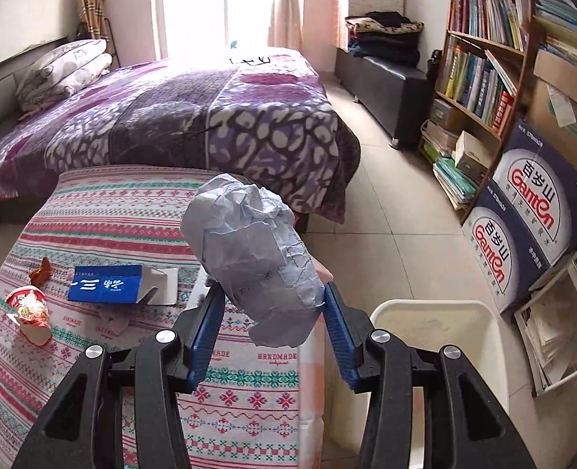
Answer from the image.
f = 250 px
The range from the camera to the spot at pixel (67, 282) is 26.3 cm.
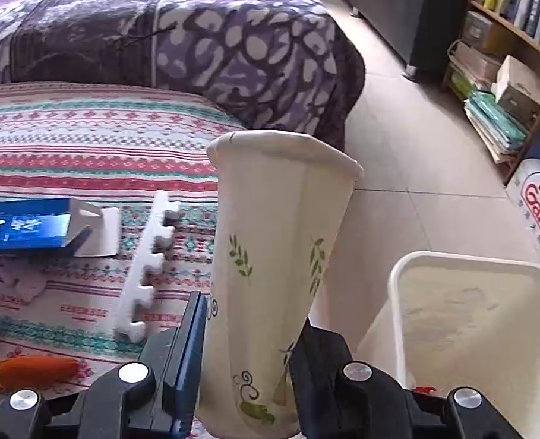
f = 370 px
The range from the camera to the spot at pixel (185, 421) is 6.9 cm.
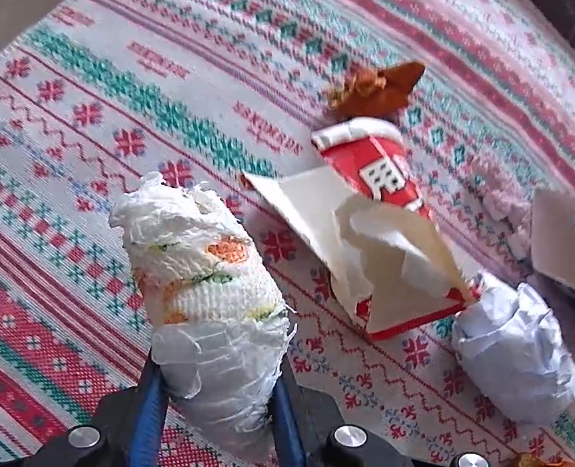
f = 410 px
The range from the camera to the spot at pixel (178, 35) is 20.5 cm.
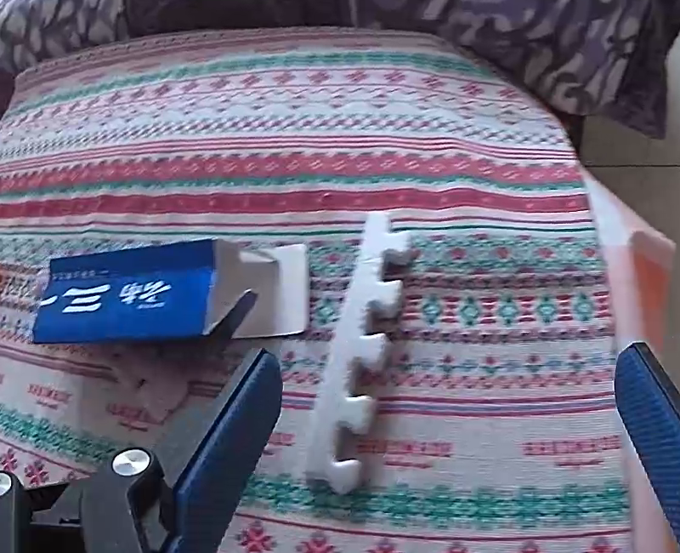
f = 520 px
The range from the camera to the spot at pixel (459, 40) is 42.9 cm.
